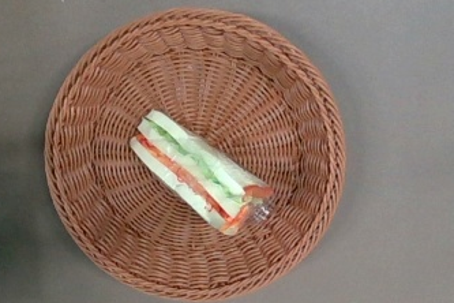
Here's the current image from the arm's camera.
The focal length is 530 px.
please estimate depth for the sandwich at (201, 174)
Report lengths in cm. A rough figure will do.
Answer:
roughly 48 cm
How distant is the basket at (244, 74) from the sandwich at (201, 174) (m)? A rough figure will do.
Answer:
roughly 0.12 m
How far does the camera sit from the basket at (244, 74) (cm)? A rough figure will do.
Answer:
roughly 53 cm
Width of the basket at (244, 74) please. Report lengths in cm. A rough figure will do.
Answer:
roughly 29 cm
